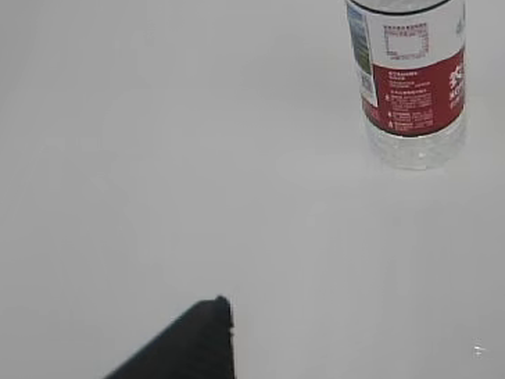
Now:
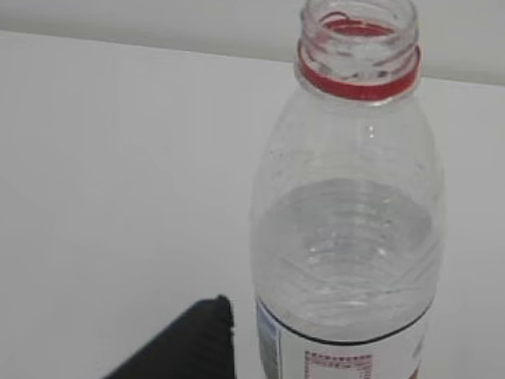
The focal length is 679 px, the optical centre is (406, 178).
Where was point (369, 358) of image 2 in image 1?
[426, 26]
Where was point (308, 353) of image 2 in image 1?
[386, 27]
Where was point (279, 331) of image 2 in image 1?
[365, 15]
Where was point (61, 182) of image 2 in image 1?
[183, 5]
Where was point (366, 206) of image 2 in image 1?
out of view
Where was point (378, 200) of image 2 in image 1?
out of view
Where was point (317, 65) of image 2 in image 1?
out of view
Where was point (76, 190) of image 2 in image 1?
[196, 9]
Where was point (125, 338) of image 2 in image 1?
[257, 96]
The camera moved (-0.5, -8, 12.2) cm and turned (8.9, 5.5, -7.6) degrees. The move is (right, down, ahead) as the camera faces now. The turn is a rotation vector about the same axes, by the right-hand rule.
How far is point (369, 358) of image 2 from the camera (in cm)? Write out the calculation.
Match in image 1: (426, 26)
Lens distortion: small
With the camera's turn undone = (426, 26) rotated by (-8.9, -5.5, 7.6) degrees = (374, 133)
Shift in y = 133 − 358 = -225 px
Pixels from centre = 133 − 178 = -45 px
Depth = (focal length × move down − pixels from centre × move ahead) / shift = (679 × (-8) − (-45) × 12.2) / (-225) = (-5432 − (-549)) / (-225) = -4883 / (-225) = 21.7 cm
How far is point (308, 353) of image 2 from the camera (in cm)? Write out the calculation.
Match in image 1: (386, 27)
Lens distortion: small
With the camera's turn undone = (386, 27) rotated by (-8.9, -5.5, 7.6) degrees = (335, 128)
Shift in y = 128 − 353 = -225 px
Pixels from centre = 128 − 178 = -50 px
Depth = (focal length × move down − pixels from centre × move ahead) / shift = (679 × (-8) − (-50) × 12.2) / (-225) = (-5432 − (-610)) / (-225) = -4822 / (-225) = 21.4 cm
